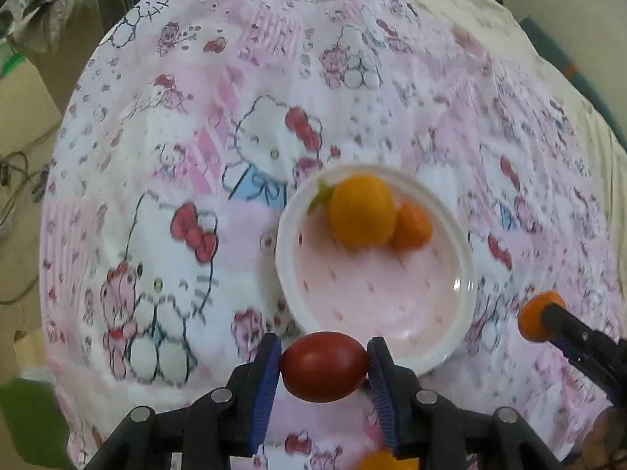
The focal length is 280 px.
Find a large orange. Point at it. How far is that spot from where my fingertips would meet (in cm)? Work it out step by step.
Where the fingertips would meet: at (322, 346), depth ≈ 13.1 cm
Large orange: at (362, 210), depth ≈ 20.6 cm
Forward = object depth − fingertip depth = 20.6 − 13.1 = 7.5 cm
Right of the fingertips ≈ 3.0 cm
Down from the fingertips ≈ -8.2 cm
Total distance = √(forward² + right² + down²) = √(7.5² + 3.0² + (-8.2)²) = 11.5 cm
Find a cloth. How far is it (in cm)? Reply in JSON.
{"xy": [214, 98], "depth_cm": 22.4}
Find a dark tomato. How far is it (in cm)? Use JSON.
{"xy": [325, 365], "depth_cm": 10.8}
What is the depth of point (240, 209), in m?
0.214
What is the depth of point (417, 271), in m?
0.269
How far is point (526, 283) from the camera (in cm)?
31.0
